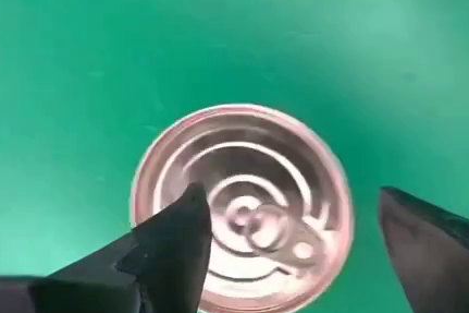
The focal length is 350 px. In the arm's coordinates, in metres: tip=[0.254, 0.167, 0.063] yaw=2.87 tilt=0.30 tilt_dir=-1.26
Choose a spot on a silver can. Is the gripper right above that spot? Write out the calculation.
Silver can: at (241, 148)
Spot straight below the gripper: (304, 183)
Offset right in the image ≈ -0.024 m
Offset up in the image ≈ 0.013 m
Image right, in the arm's axes = (cos(yaw), sin(yaw)) = (cos(2.87), sin(2.87)) = (-0.963, 0.268)
Image up, in the arm's axes = (-sin(yaw), cos(yaw)) = (-0.268, -0.963)
Move = offset right · image right + offset up · image up = -0.024 · (-0.963, 0.268) + 0.013 · (-0.268, -0.963) = (0.020, -0.019) m
New position = tip + move = (0.254, 0.167) + (0.020, -0.019) = (0.274, 0.148) m
Length of the move = √(0.020² + (-0.019)²) = 0.028 m
Lined up (within 0.02 m)? 0.028 ≥ 0.02, so no
